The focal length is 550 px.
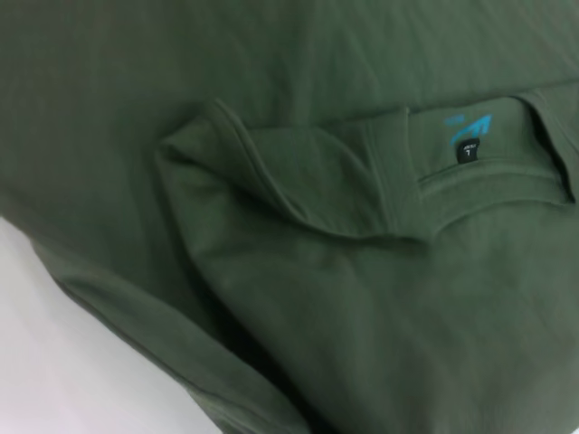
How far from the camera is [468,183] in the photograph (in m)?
0.341

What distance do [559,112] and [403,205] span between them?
7.07 inches

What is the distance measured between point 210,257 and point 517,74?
27.7cm

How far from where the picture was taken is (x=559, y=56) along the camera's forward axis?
425mm

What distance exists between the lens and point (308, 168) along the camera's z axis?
290mm

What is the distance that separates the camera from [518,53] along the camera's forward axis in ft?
1.325

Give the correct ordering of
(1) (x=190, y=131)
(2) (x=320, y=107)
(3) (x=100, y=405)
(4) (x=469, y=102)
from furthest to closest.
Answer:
(4) (x=469, y=102)
(2) (x=320, y=107)
(1) (x=190, y=131)
(3) (x=100, y=405)

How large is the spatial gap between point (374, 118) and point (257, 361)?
0.156 m

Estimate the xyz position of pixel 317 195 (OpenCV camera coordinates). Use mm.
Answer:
(18, -13, 288)

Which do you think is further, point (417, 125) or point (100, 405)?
point (417, 125)

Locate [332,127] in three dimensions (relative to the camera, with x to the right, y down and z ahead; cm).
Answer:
(2.7, -5.2, 30.6)

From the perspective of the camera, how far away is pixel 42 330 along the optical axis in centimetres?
21.4

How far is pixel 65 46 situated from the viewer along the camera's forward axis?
24.6 cm

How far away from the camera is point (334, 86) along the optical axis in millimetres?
312

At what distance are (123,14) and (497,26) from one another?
26.9 cm

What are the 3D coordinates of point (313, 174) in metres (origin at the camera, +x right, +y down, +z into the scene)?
(0.016, -0.025, 0.291)

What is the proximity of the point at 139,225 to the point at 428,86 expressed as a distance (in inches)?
8.09

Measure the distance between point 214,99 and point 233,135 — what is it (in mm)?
25

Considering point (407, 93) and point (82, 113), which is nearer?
point (82, 113)

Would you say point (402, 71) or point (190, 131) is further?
point (402, 71)

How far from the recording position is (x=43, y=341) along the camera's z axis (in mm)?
213

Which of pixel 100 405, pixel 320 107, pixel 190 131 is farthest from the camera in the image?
pixel 320 107

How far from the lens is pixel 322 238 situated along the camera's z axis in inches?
11.11
